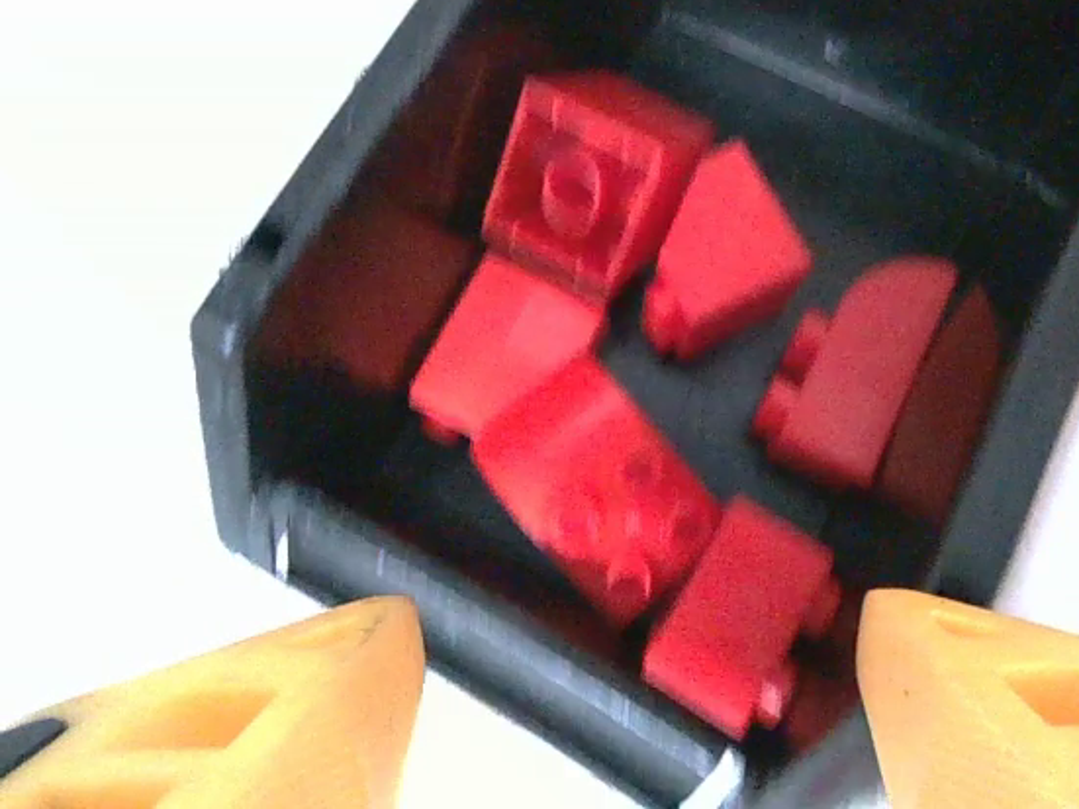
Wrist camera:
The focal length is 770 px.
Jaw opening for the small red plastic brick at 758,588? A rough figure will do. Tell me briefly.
Around 2 cm across.

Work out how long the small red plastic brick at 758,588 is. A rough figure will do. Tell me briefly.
3 cm.

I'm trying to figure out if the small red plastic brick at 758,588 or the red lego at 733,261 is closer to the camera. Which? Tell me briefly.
the small red plastic brick

